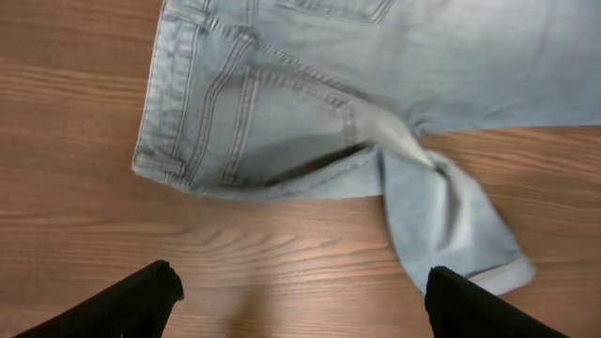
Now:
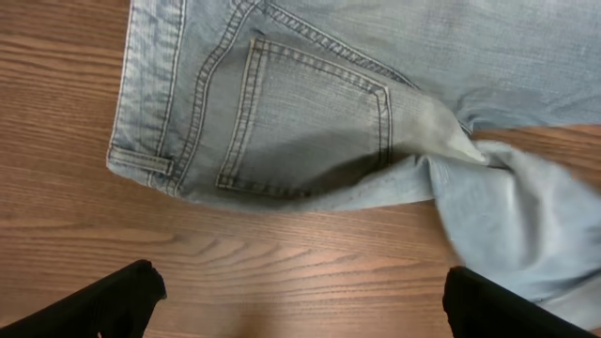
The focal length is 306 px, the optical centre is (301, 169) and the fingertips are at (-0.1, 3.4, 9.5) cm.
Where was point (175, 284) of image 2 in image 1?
[185, 270]
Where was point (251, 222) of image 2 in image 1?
[248, 213]
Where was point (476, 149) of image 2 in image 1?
[420, 150]
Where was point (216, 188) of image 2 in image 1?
[219, 184]
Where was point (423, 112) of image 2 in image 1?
[379, 120]
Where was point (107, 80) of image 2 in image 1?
[132, 101]
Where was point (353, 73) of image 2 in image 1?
[325, 92]
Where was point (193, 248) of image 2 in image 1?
[200, 238]
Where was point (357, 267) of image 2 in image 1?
[337, 250]
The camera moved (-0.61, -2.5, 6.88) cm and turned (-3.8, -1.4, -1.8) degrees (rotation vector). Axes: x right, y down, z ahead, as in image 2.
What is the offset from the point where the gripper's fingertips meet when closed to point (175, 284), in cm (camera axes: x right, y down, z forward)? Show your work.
Same point in image 1: (185, 270)
Lens distortion: small
With the camera's turn undone = (185, 270) rotated by (3.8, 1.4, 1.8) degrees = (193, 244)
Shift in y = 244 - 284 = -40 px
Pixels from centre = 244 - 169 = 75 px
Depth = (focal length · move down - pixels from centre · move ahead) / shift = (306 · (-2.5) - 75 · 6.88) / (-40) = (-765 - 516) / (-40) = -1281 / (-40) = 32.0 cm
Right of the camera = (x - centre x) · depth / focal length = (175 - 301) · 32.0 / 306 = -13.2 cm
Down from the camera = (y - centre y) · depth / focal length = (284 - 169) · 32.0 / 306 = 12.0 cm
Offset = (right, down, depth) - fingertips = (-13.2, 12.0, 32.0) - (-0.1, 3.4, 9.5) = (-13.1, 8.6, 22.5) cm
Would closing now pinch that exact spot? no
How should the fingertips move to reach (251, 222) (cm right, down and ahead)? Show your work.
Same point in image 1: (248, 213)
Lens distortion: small
With the camera's turn undone = (248, 213) rotated by (3.8, 1.4, 1.8) degrees = (255, 191)
Shift in y = 191 - 222 = -31 px
Pixels from centre = 191 - 169 = 22 px
Depth = (focal length · move down - pixels from centre · move ahead) / shift = (306 · (-2.5) - 22 · 6.88) / (-31) = (-765 - 151.36) / (-31) = -916.36 / (-31) = 29.6 cm
Right of the camera = (x - centre x) · depth / focal length = (251 - 301) · 29.6 / 306 = -4.8 cm
Down from the camera = (y - centre y) · depth / focal length = (222 - 169) · 29.6 / 306 = 5.1 cm
Offset = (right, down, depth) - fingertips = (-4.8, 5.1, 29.6) - (-0.1, 3.4, 9.5) = (-4.7, 1.7, 20.1) cm
Would closing now pinch that exact spot? no
